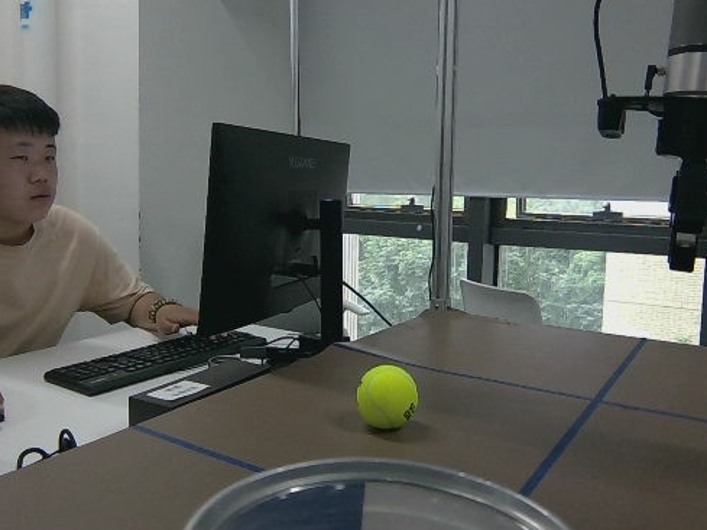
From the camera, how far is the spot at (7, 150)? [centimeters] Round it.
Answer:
Approximately 117 cm
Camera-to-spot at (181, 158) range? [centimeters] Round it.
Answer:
Approximately 240 cm
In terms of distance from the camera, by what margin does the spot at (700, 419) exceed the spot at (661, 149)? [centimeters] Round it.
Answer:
Approximately 12 cm
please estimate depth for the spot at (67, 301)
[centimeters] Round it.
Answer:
Approximately 147 cm
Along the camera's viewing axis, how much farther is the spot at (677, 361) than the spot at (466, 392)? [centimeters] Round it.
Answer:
Approximately 16 cm
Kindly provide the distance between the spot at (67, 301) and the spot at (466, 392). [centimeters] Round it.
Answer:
Approximately 98 cm
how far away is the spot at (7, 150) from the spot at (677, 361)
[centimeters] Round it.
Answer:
Approximately 116 cm
